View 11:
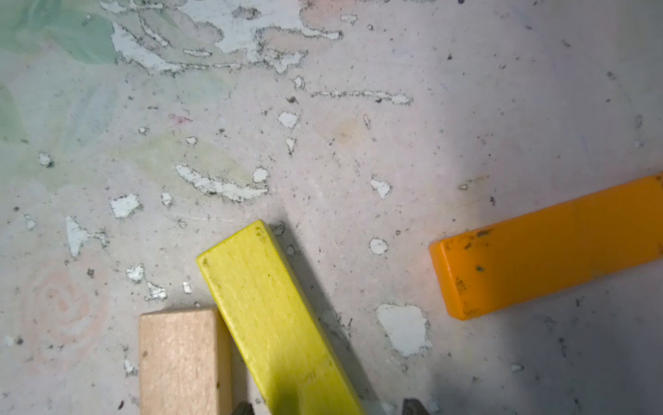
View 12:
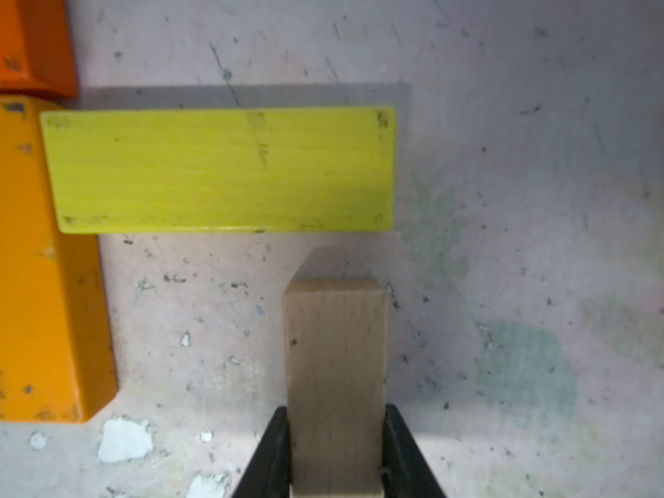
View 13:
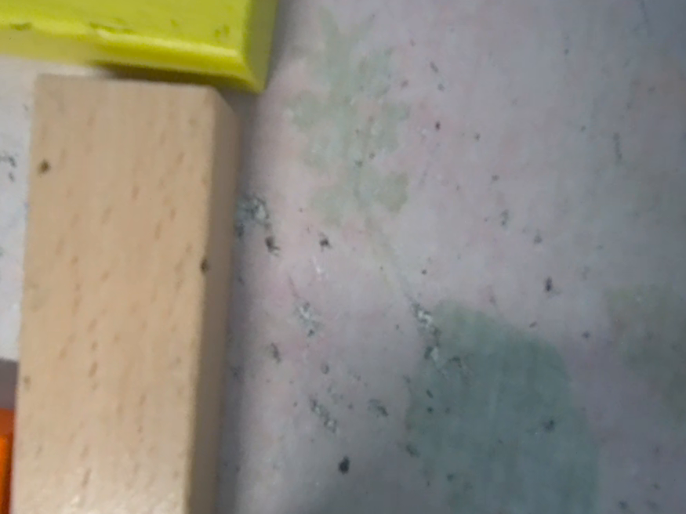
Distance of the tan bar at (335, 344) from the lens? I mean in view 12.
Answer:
75 mm
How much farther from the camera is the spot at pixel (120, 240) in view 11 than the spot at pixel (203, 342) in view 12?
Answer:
32 mm
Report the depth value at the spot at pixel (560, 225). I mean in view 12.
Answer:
87 mm
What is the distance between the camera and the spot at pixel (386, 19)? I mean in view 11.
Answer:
147 mm
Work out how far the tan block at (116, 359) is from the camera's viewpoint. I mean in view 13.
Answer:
84 mm
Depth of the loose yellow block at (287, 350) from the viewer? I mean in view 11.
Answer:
104 mm
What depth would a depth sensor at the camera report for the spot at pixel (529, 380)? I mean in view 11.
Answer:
116 mm
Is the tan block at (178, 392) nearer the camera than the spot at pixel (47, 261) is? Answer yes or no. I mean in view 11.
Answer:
yes
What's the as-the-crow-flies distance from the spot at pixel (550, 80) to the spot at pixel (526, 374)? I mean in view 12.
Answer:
86 mm
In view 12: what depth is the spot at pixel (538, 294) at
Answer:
90 mm
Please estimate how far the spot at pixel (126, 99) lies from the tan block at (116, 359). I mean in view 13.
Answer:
38 mm
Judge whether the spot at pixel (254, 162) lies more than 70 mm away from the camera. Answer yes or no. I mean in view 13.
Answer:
yes
